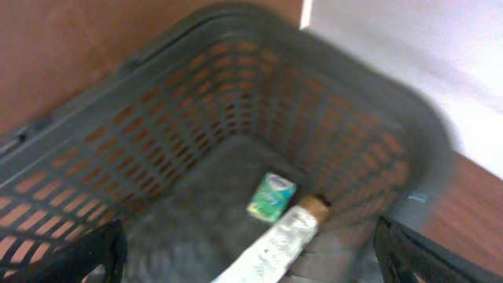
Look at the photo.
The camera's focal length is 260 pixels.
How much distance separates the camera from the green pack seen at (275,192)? 0.412 metres
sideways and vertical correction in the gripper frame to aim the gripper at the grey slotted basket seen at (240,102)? Left 0.020 metres / down 0.053 metres
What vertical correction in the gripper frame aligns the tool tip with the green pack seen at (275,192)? Down 0.183 metres
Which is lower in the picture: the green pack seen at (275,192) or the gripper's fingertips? The gripper's fingertips
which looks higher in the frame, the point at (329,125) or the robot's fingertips The point at (329,125)
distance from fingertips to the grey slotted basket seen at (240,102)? 0.335 metres
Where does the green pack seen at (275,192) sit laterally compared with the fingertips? Right 0.037 metres
